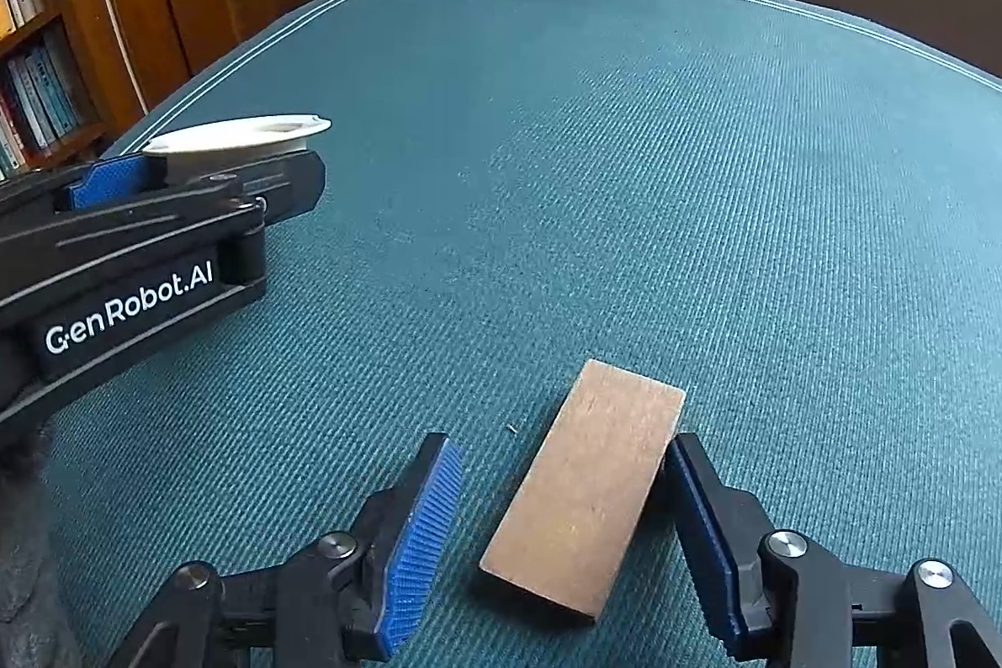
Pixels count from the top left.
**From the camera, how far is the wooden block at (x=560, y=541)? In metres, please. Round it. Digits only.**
0.10

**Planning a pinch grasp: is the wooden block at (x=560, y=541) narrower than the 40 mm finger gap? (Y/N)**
Y

